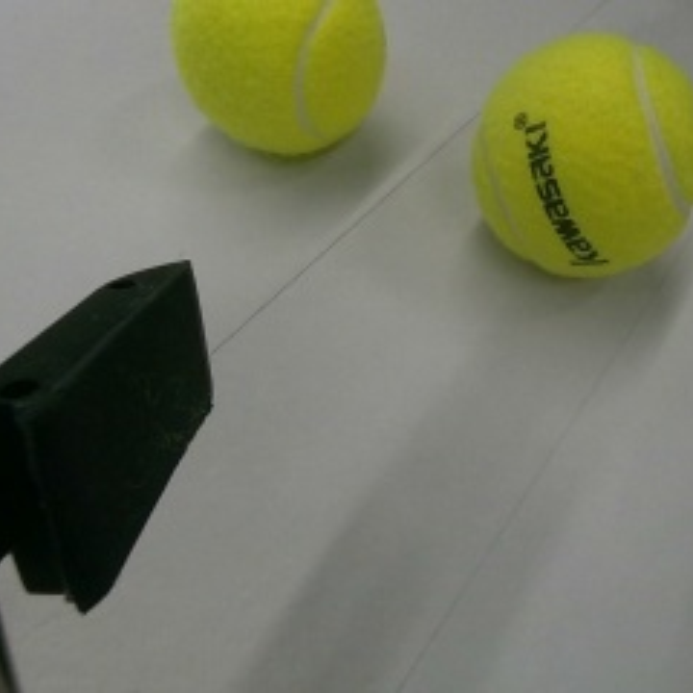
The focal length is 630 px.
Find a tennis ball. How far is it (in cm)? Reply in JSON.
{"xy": [593, 148], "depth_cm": 15.3}
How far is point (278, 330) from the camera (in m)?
0.182
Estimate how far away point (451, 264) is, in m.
0.199
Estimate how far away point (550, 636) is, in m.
0.140
